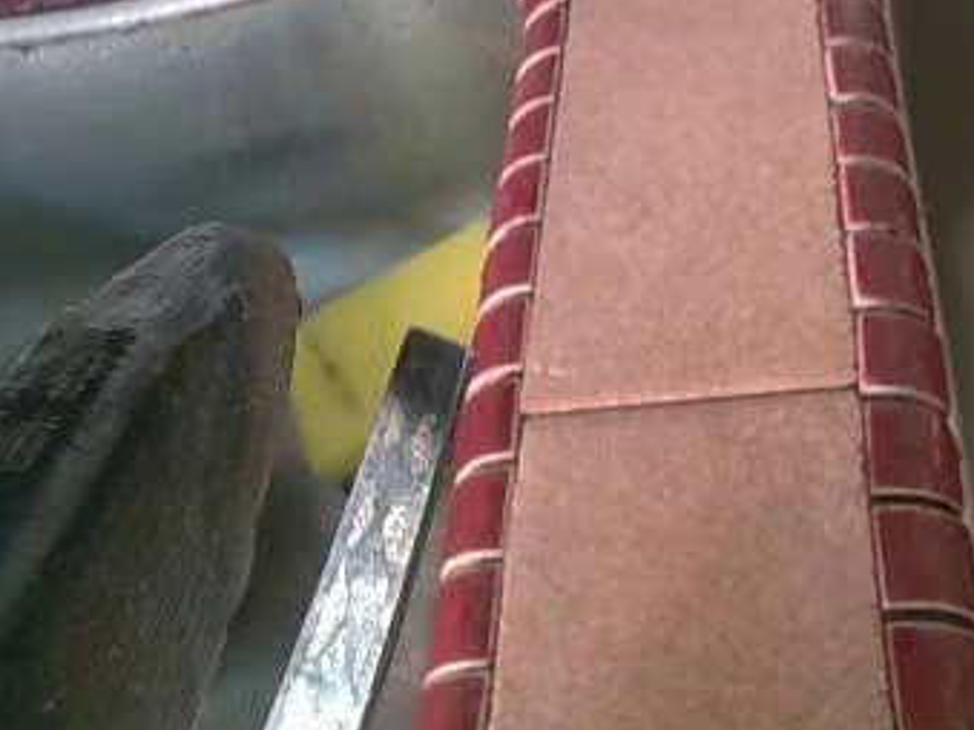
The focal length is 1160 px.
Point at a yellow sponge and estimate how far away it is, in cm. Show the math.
Location: (349, 343)
Opposite edges: (299, 430), (479, 222)
Size in pixels = √((479 - 299)² + (430 - 222)²) = 275 px
Physical size ≈ 9.8 cm
Depth = focal length × physical size / size in pixels = 1160 × 9.8 / 275 = 41.3 cm
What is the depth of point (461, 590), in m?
0.200
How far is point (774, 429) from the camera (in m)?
0.203
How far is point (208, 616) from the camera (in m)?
0.080
